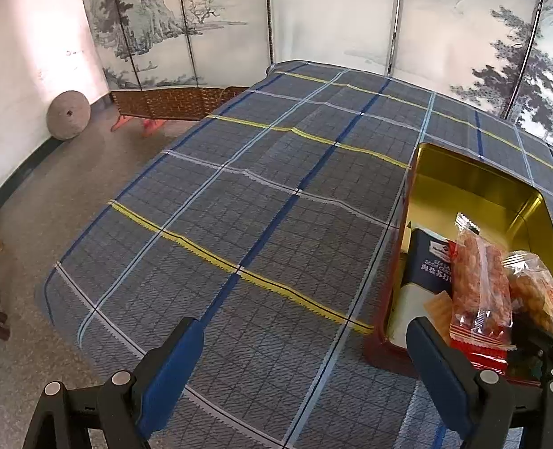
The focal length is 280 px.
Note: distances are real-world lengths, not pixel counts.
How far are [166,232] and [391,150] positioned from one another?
30.1 cm

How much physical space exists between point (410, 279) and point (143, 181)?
331mm

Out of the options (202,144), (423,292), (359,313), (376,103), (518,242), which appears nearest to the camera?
(423,292)

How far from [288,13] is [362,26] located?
0.989ft

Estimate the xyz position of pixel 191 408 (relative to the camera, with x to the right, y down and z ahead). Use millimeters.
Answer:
(-66, 133, 163)

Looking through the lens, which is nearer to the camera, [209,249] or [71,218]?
[209,249]

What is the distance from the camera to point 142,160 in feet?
5.064

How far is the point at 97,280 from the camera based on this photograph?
0.242m

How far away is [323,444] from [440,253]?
0.563 ft

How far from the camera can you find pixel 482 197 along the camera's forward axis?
0.891ft

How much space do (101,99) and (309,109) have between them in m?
2.924

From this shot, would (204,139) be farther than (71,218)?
No

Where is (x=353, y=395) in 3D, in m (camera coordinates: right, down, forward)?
(0.053, 0.122, 0.164)

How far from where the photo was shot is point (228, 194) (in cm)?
30.4

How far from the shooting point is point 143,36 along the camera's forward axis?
3.928 feet

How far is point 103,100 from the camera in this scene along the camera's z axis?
7.554 ft

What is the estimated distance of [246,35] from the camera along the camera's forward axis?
1.019 m

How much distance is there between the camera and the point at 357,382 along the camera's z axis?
16.9cm

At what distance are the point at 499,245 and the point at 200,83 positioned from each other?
5.057 ft

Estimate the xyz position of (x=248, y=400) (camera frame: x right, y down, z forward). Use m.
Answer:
(-0.023, 0.124, 0.167)

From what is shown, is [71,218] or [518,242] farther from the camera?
[71,218]

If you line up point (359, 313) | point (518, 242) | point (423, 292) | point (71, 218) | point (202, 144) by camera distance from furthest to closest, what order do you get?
1. point (71, 218)
2. point (202, 144)
3. point (518, 242)
4. point (359, 313)
5. point (423, 292)

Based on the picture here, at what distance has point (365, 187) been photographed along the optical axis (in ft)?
0.973
